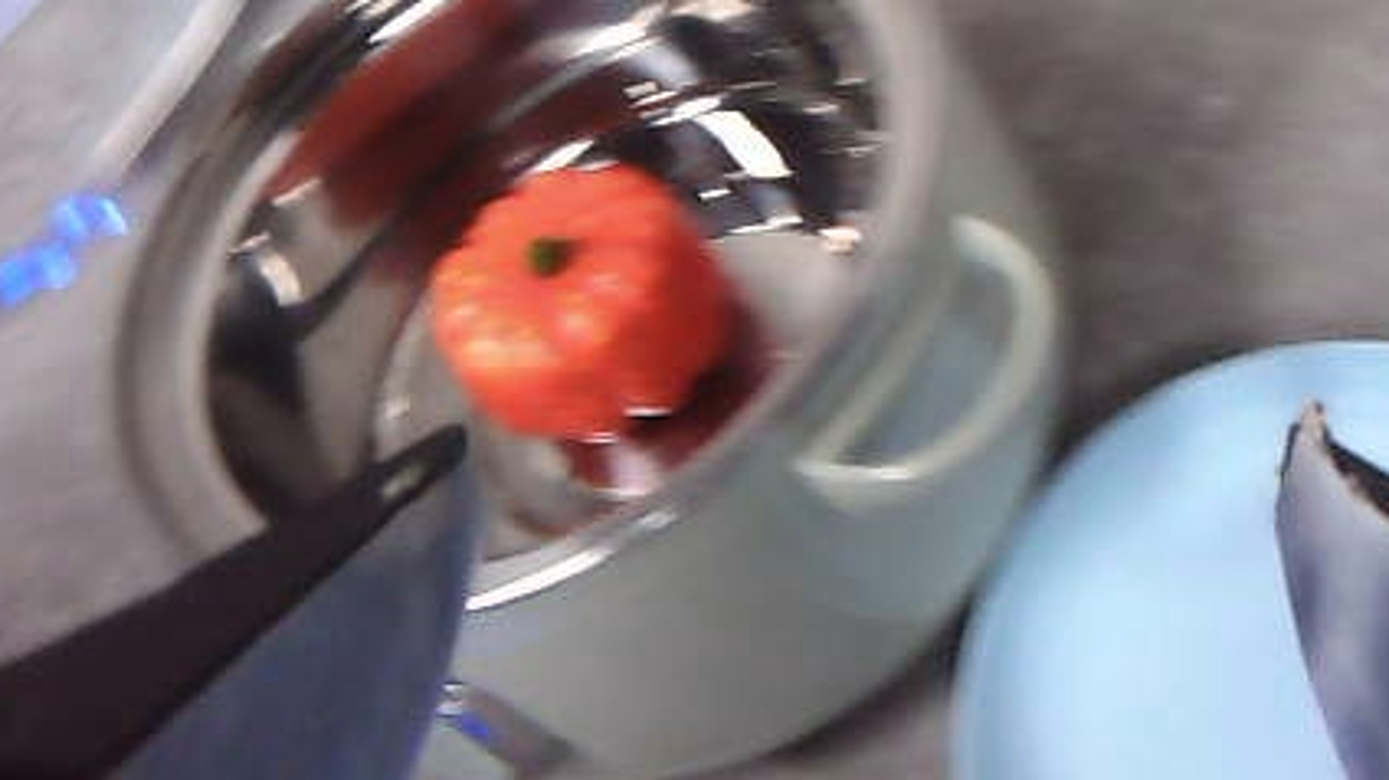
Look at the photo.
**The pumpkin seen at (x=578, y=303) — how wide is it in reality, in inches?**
The real-world width of the pumpkin seen at (x=578, y=303) is close to 3 inches.

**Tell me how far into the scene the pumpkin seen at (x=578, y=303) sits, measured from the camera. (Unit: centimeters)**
Along the camera's viewing axis, the pumpkin seen at (x=578, y=303) is 39 centimeters out.

